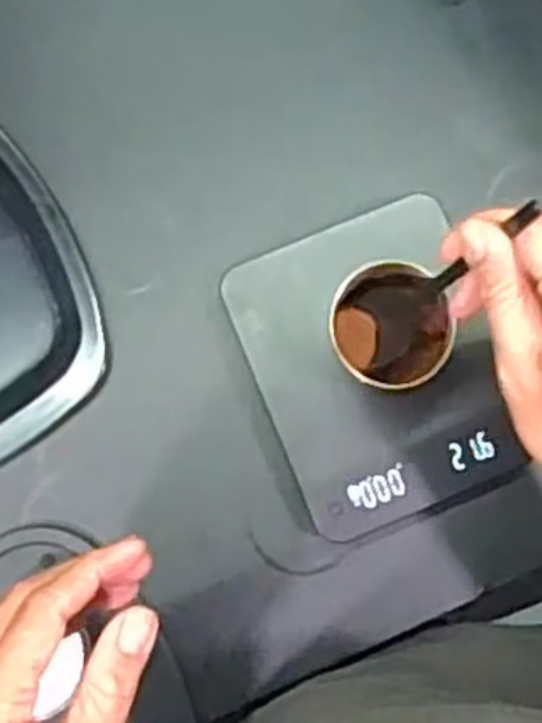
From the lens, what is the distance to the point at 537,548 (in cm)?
53.4

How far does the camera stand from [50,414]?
575 millimetres

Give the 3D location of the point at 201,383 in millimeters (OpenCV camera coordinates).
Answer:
(-37, 12, 570)

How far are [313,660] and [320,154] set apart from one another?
28.2cm

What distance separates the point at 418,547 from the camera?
0.541 meters

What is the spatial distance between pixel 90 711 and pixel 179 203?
0.289 meters

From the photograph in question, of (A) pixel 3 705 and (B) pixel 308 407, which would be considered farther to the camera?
(B) pixel 308 407

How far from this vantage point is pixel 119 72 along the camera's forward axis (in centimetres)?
58.6

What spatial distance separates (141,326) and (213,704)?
210 millimetres

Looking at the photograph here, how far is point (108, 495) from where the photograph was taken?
22.51 inches

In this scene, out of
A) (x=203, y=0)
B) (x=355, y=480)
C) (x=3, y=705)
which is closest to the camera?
(x=3, y=705)

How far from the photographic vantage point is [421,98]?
57.3 centimetres

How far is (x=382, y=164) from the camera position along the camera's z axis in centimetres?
57.4

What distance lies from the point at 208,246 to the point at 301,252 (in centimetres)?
6.0

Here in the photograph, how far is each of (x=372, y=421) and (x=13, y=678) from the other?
22.7 cm

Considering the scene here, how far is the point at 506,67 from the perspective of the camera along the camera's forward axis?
0.569 meters

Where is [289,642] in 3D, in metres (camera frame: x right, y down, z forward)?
(0.011, 0.153, 0.554)

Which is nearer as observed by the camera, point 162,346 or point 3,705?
point 3,705

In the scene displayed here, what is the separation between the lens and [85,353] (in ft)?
1.885

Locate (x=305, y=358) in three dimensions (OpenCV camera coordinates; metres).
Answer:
(0.019, -0.002, 0.534)

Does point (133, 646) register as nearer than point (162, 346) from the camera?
Yes

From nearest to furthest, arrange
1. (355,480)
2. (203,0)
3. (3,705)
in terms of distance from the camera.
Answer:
(3,705) → (355,480) → (203,0)

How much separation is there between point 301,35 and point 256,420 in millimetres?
222
